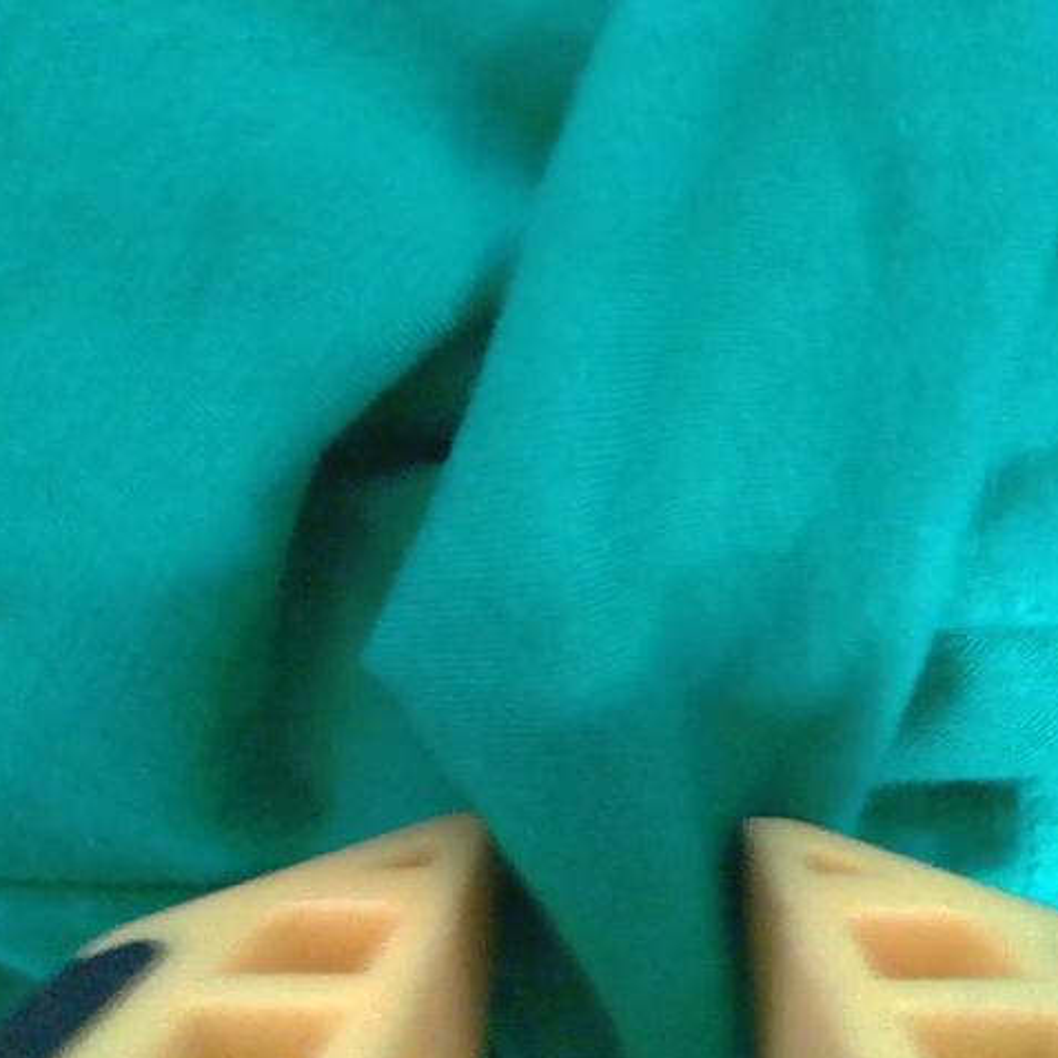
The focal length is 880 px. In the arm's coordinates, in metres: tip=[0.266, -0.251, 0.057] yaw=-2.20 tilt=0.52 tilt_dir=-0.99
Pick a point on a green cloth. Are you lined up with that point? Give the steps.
Green cloth: pixel (761, 444)
Spot straight below the gripper: (622, 858)
Error right in the picture ≈ 0.010 m
Error up in the picture ≈ 0.042 m
Picture right, in the arm's axes = (cos(yaw), sin(yaw)) = (cos(-2.20), sin(-2.20)) = (-0.589, -0.808)
Picture up, in the arm's axes = (-sin(yaw), cos(yaw)) = (0.808, -0.589)
Move = error right · picture right + error up · picture up = 0.010 · (-0.589, -0.808) + 0.042 · (0.808, -0.589) = (0.028, -0.033) m
Target = tip + move = (0.266, -0.251) + (0.028, -0.033) = (0.294, -0.284) m
Distance to move = √(0.028² + (-0.033)²) = 0.043 m
Lined up (within 0.02 m)? 0.043 ≥ 0.02, so no
